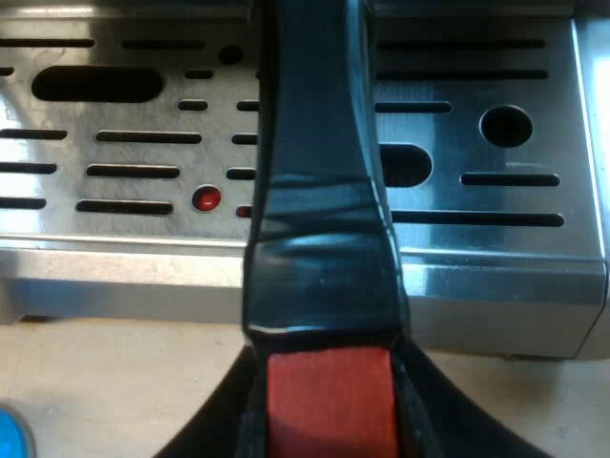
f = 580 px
Question: Between the tray located at (477,191) and the surface at (278,272), what's the distance? Answer in centimeters.
Answer: About 14.0 cm, straight-line.

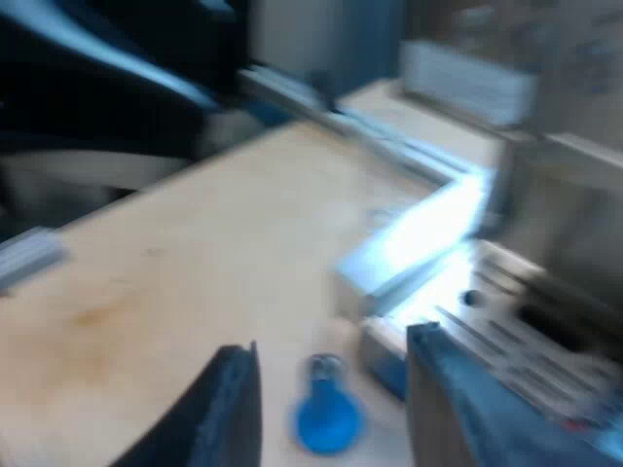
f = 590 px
Question: Between the pale wooden tabletop located at (146,282) and the surface at (569,199), what's the distance? Answer in centimeters.
Answer: About 37.5 cm, straight-line.

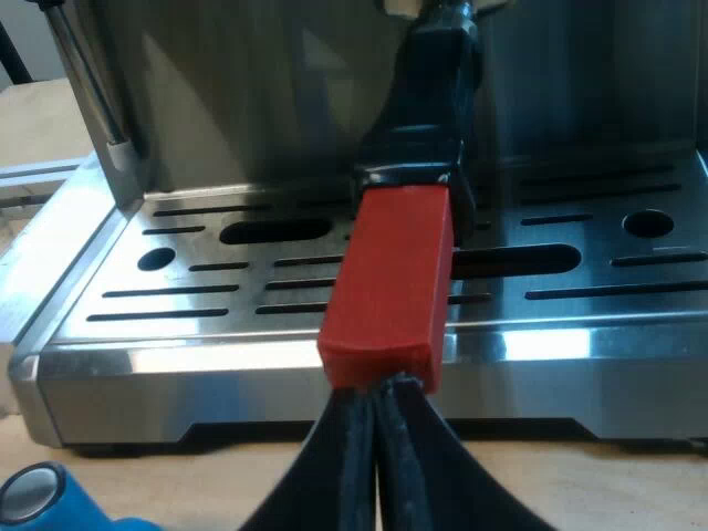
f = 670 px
Question: Between the espresso machine located at (245,89) and the drip tray located at (221,299), what's the distance? Answer in centimeters.
Answer: About 10.8 cm, straight-line.

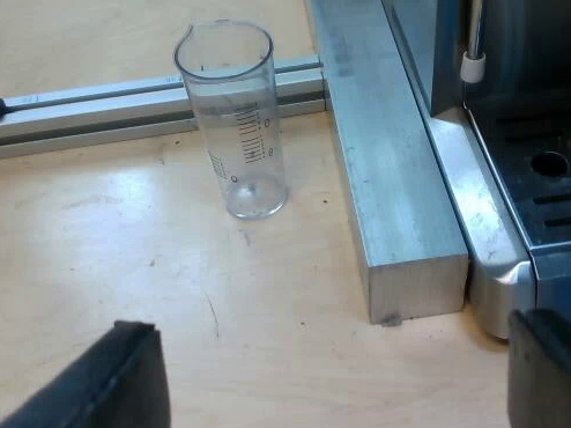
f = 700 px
Question: Between the thick aluminium bar located at (375,137) and the espresso machine located at (565,89), what's the distance? Answer in centimeters.
Answer: About 11.6 cm, straight-line.

